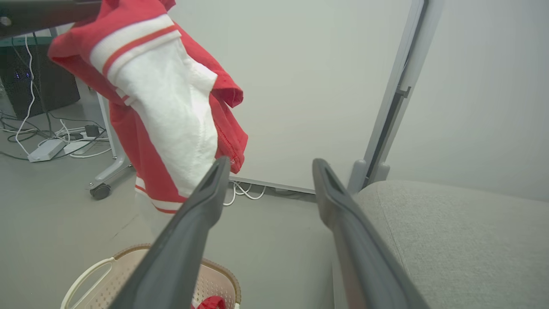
point (327,187) z distance from camera: 83mm
nearest to cam (point (487,284)|point (325,116)): Point (487,284)
depth offset point (235,199) relative to point (280,264): 233mm
